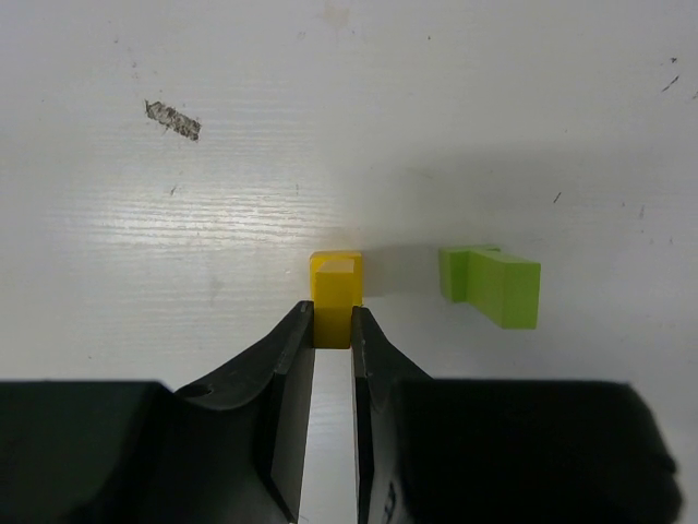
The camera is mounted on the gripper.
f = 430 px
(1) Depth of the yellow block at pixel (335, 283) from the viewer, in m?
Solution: Approx. 0.134 m
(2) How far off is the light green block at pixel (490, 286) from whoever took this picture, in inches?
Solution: Approx. 6.8 in
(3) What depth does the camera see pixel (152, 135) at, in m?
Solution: Approx. 0.222 m
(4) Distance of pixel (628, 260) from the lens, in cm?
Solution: Approx. 22.9 cm
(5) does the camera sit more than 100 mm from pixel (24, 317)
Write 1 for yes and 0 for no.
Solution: 1
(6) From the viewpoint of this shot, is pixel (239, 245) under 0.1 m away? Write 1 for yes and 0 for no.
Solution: 0
